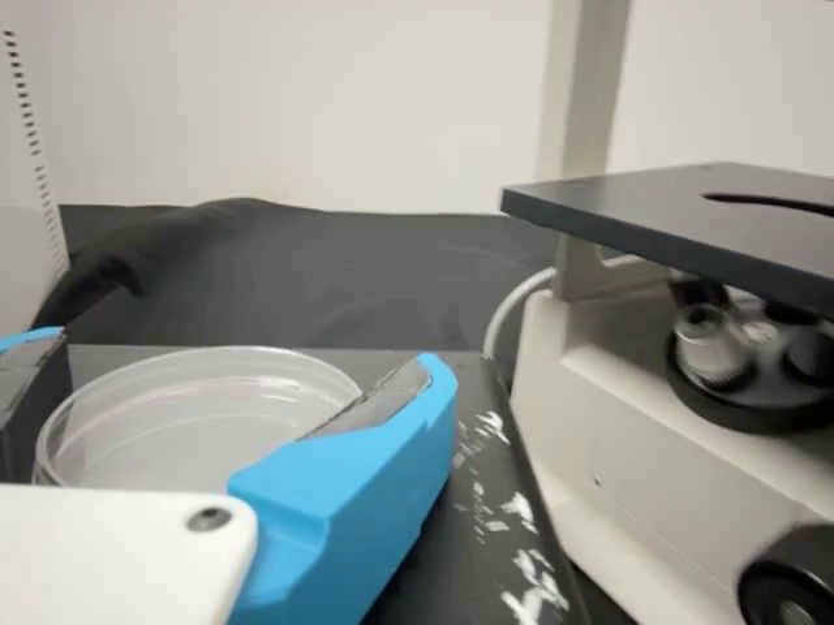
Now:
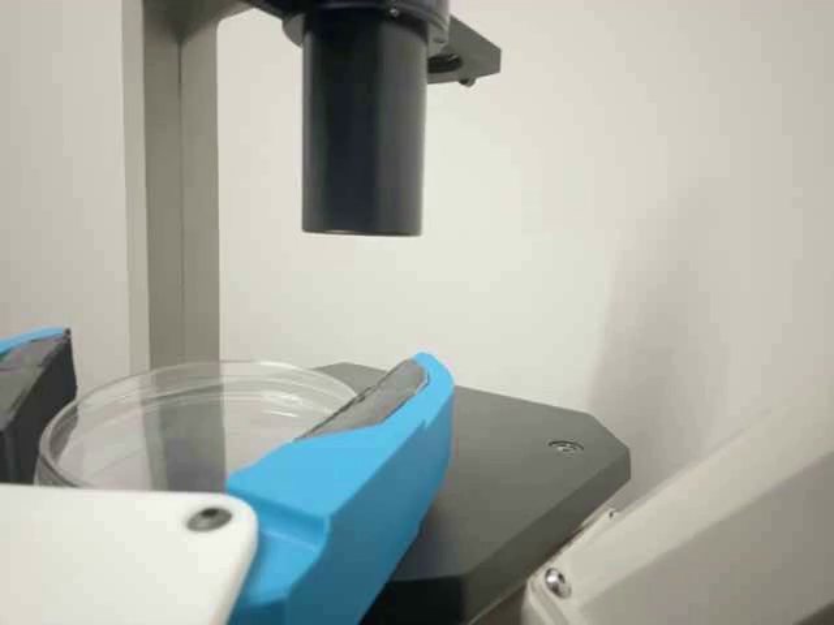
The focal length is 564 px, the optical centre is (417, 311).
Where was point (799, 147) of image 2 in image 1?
out of view
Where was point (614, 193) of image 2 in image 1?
out of view
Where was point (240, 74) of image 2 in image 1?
out of view
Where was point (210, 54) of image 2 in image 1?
out of view
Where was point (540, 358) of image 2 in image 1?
out of view
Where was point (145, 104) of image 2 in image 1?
out of view
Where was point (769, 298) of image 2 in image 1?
out of view
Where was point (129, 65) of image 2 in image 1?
out of view
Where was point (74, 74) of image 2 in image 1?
out of view
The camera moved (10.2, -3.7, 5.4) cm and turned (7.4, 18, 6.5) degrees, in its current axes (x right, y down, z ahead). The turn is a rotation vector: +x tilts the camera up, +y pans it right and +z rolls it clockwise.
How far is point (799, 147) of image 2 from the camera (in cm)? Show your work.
Match in image 1: out of view, so can't triangulate
Depth by eye ≈ 38.0 cm
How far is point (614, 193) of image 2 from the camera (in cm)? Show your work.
Match in image 1: out of view, so can't triangulate
Depth by eye ≈ 45.6 cm
